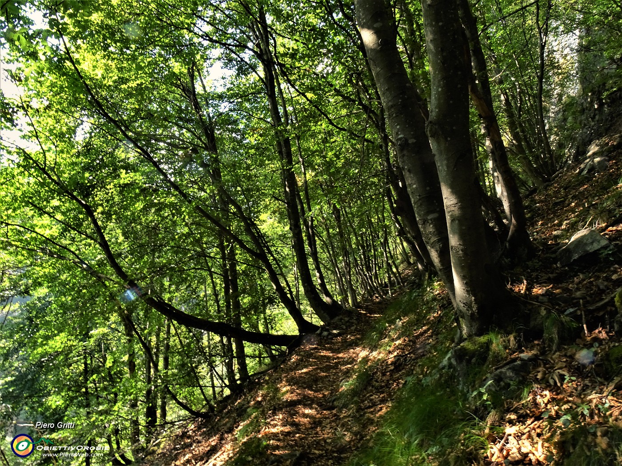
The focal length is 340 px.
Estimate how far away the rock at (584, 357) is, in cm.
269.3
